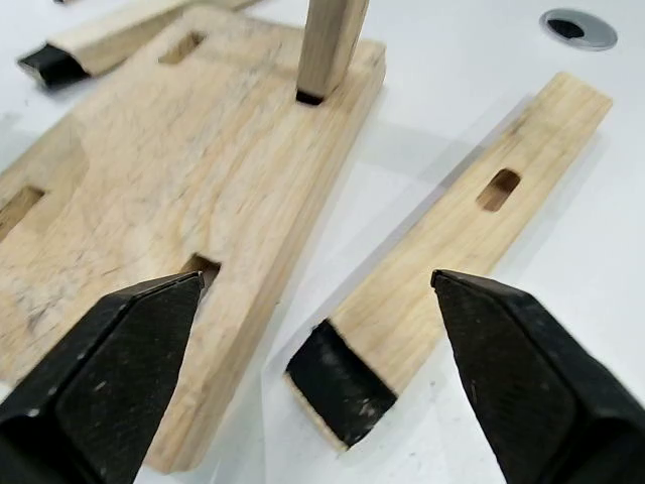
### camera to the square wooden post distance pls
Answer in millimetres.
149

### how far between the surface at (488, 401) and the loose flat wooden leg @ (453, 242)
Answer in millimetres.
81

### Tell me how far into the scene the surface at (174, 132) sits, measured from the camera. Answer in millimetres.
164

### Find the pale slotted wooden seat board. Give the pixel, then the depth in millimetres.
(151, 172), 151 millimeters

